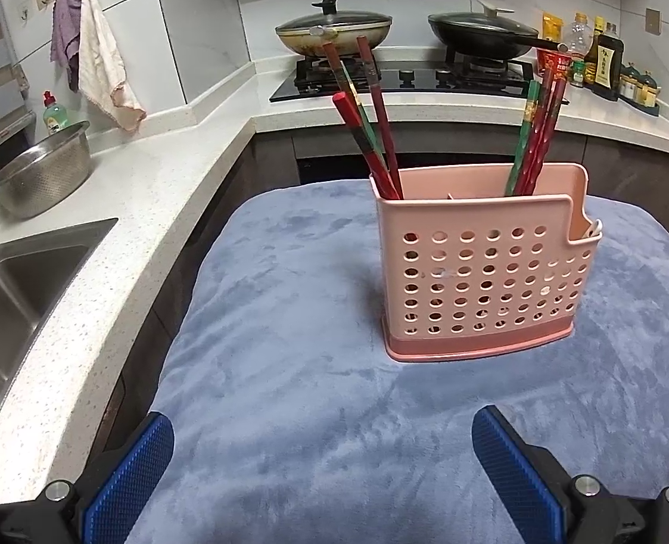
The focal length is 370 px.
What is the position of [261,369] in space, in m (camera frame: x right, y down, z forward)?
(-0.065, 0.086, 0.314)

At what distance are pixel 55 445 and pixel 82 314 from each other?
154mm

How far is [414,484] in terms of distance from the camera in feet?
0.72

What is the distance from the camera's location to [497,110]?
69.5 cm

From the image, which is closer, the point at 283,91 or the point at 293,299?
the point at 293,299

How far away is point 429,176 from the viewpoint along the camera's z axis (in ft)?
0.89

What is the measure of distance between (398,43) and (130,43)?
88.2 cm

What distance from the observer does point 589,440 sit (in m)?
0.22

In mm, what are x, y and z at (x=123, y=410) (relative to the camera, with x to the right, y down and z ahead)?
(-210, 135, 301)

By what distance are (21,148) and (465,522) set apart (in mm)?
1217

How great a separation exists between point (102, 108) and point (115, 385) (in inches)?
27.66

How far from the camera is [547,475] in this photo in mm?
67

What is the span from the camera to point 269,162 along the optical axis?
829 millimetres

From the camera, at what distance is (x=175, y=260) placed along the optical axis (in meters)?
0.44

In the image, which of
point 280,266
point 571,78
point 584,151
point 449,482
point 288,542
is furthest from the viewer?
point 571,78

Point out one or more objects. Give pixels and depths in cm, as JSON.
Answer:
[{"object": "blue cloth", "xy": [319, 392], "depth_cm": 28.9}, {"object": "pink perforated utensil holder", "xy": [485, 268], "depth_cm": 24.9}]

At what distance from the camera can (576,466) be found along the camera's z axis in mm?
204

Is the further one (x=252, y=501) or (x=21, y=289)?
(x=21, y=289)
